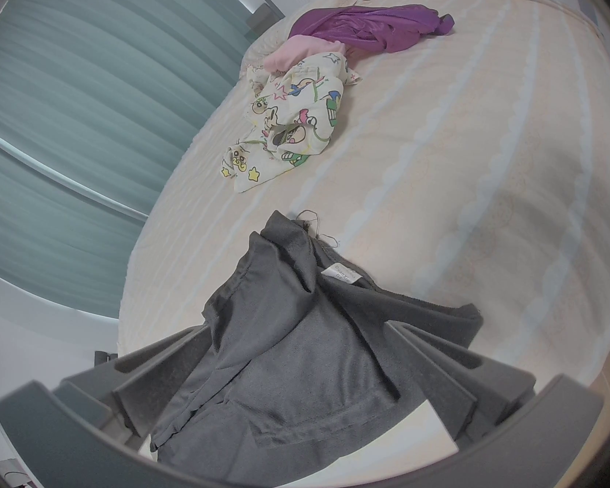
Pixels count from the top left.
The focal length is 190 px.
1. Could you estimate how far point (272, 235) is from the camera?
207 mm
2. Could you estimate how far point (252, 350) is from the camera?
174 mm
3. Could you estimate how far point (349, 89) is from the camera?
243 mm
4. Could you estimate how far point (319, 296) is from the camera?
154 mm
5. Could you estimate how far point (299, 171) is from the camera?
242 mm
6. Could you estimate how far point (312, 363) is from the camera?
140 mm
